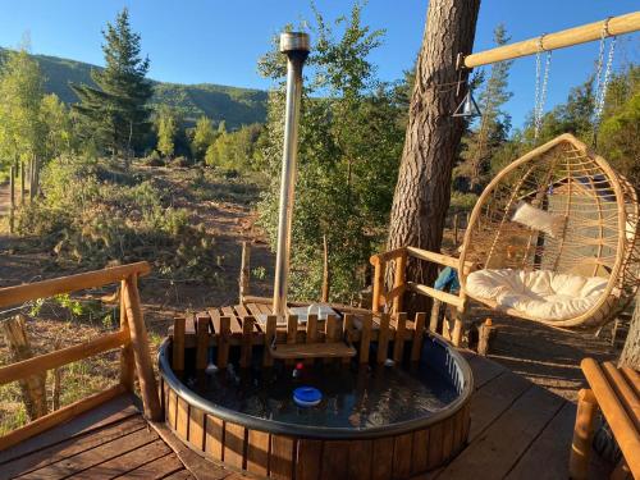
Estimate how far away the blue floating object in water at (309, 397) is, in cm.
268.4
